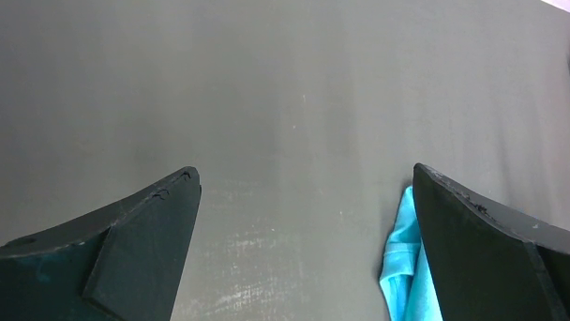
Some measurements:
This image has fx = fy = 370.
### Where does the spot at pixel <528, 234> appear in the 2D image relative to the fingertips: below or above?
In the 2D image, the spot at pixel <528, 234> is below the fingertips.

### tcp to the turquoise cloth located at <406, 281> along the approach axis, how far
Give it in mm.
Close to 13 millimeters.

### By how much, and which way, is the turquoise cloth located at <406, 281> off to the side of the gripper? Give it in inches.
Should be 3.2 inches to the right.

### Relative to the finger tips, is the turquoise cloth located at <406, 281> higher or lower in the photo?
In the photo, the turquoise cloth located at <406, 281> appears lower than the finger tips.

